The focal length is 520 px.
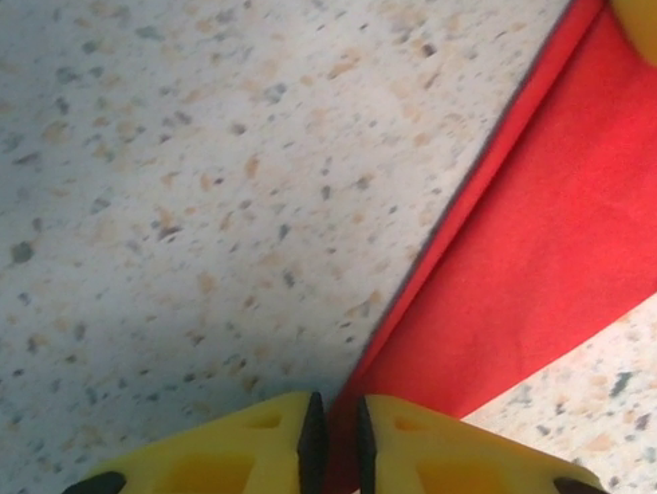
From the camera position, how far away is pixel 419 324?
0.309ft

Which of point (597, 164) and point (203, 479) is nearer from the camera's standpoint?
point (203, 479)

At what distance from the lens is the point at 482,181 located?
0.092m

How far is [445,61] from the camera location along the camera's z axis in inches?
3.52

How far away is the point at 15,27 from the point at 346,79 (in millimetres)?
55

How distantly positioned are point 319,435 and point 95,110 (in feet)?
0.214

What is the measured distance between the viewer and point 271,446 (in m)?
0.071

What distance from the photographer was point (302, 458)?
7.4 centimetres

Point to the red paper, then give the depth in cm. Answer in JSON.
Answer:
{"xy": [571, 216], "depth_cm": 9.4}

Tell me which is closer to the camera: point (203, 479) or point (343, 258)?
point (203, 479)

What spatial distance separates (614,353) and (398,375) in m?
0.042

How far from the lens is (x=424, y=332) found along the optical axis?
0.309 ft

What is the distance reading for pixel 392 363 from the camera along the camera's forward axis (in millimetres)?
94

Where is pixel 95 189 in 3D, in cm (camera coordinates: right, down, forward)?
(-3.9, -1.0, 8.7)

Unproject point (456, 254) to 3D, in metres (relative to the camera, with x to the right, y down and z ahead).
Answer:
(0.023, 0.001, 0.093)

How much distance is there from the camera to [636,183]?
9.5 cm

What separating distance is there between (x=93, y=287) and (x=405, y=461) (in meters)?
0.058
